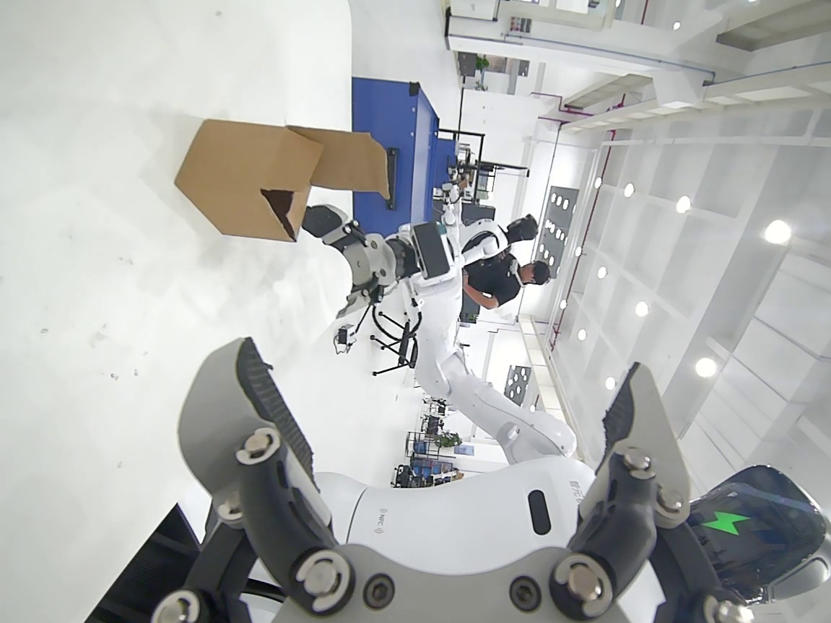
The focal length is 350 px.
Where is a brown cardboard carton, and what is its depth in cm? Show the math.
Location: (251, 177)
Opposite edges: (277, 239), (287, 127)
Span in the image = √((287 − 277)² + (239 − 127)²) = 112 px
Actual span ≈ 10.7 cm
Distance from the camera = focal length × actual span ÷ span in the image = 350 × 10.7 ÷ 112 = 33.4 cm
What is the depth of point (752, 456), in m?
3.79
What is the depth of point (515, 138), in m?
6.94
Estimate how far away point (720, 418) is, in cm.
424.0
